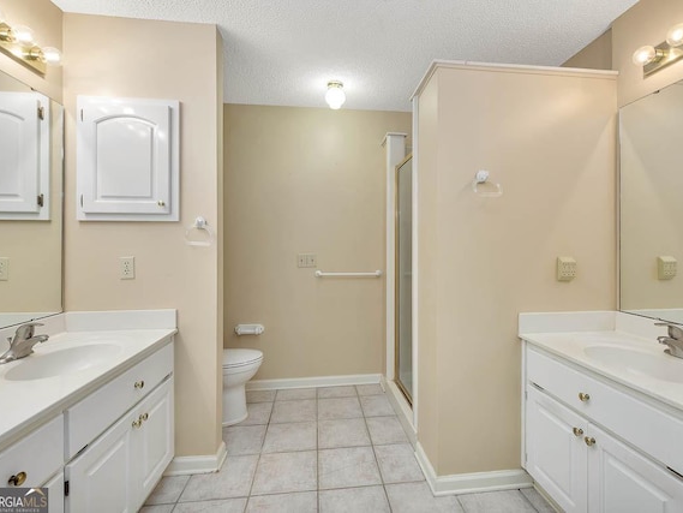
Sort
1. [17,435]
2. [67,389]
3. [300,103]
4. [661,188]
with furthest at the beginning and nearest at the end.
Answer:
1. [300,103]
2. [661,188]
3. [67,389]
4. [17,435]

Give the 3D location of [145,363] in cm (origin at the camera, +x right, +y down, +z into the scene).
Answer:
(-90, 50, 154)

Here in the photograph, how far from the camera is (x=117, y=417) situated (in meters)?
1.32

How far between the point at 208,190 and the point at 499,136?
5.25 feet

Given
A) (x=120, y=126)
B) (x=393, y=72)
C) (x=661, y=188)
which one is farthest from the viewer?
(x=393, y=72)

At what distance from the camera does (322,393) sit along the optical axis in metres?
2.80

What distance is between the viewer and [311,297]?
2915 millimetres

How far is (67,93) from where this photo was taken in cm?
178

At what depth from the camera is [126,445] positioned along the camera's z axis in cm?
138

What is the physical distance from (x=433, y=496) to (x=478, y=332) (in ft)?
2.82

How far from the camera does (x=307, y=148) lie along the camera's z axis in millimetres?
2879

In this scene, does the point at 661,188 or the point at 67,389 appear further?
the point at 661,188

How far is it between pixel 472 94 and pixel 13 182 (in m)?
2.19

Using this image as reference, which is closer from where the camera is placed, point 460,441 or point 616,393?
point 616,393

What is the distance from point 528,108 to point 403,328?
1.71 meters

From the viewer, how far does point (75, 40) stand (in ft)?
5.87

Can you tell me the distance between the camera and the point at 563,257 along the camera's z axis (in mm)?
1647

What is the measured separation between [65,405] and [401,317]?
2096 mm

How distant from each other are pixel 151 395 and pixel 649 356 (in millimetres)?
2292

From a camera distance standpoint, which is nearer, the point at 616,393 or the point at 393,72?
the point at 616,393

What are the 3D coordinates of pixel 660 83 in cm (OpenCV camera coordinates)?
(156, -84, 149)

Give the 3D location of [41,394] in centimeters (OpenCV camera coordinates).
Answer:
(-92, 43, 104)

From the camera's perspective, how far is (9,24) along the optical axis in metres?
1.53
